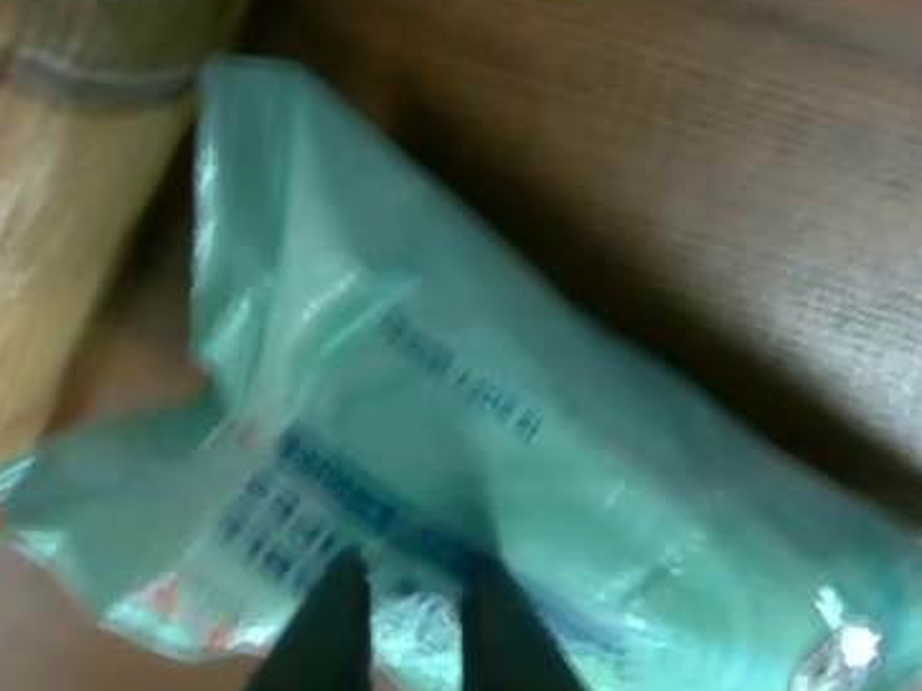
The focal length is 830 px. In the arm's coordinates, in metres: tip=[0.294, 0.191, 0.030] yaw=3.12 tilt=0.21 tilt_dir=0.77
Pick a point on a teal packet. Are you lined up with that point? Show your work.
Teal packet: pixel (496, 425)
Going straight down, the gripper lands at: (415, 580)
Error right in the picture: about 0.008 m
Error up in the picture: about 0.017 m
Picture right, in the arm's axes = (cos(yaw), sin(yaw)) = (cos(3.12), sin(3.12)) = (-1.000, 0.022)
Picture up, in the arm's axes = (-sin(yaw), cos(yaw)) = (-0.022, -1.000)
Move = error right * picture right + error up * picture up = 0.008 * (-1.000, 0.022) + 0.017 * (-0.022, -1.000) = (-0.008, -0.017) m
Goal = tip + move = (0.294, 0.191) + (-0.008, -0.017) = (0.286, 0.174) m
Length of the move = sqrt((-0.008)^2 + (-0.017)^2) = 0.019 m
Lined up (within 0.02 m)? 0.019 < 0.02, so yes
